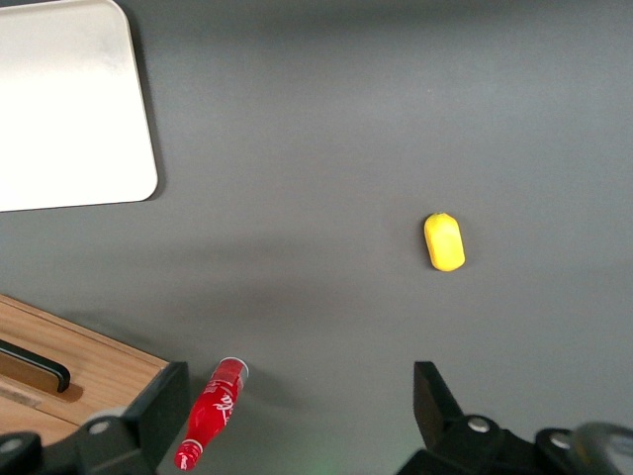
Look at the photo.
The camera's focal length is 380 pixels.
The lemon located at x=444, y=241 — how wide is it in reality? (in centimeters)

That'd be about 4.9 centimeters.

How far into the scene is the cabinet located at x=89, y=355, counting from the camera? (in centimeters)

The cabinet located at x=89, y=355 sits about 57.7 centimeters away.

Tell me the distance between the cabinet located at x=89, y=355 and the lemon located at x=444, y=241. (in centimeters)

About 55.0 centimeters apart.

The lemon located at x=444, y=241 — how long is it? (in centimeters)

Approximately 8.0 centimeters.

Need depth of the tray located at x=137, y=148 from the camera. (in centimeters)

It's 53.6 centimeters away.

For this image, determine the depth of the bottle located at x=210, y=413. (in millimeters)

It's roughly 507 millimeters from the lens.

